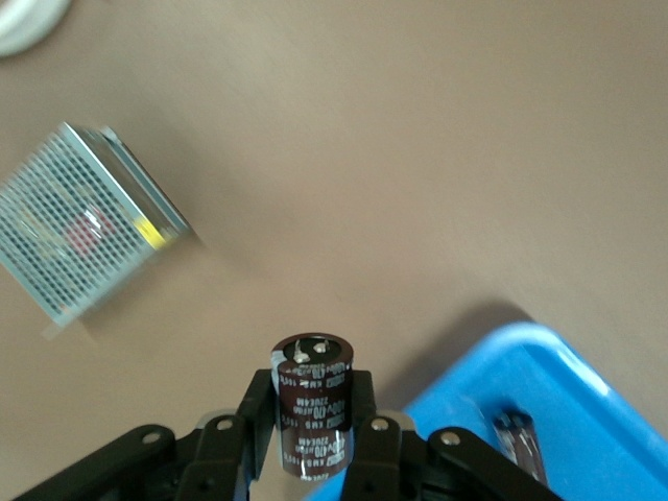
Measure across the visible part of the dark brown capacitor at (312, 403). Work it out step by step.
Real size: about 5.2 cm
Opposite edges: (312, 333), (312, 480)
Apparent size = 480 - 333 = 147 px
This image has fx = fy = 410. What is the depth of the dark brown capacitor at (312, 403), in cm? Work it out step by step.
Depth = focal length * real size / apparent size = 410 * 5.2 / 147 = 14.5 cm
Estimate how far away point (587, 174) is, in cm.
29.1
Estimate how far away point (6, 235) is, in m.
0.290
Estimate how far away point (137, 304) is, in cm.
33.0
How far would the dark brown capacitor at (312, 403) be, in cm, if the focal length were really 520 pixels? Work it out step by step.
Depth = focal length * real size / apparent size = 520 * 5.2 / 147 = 18.4 cm
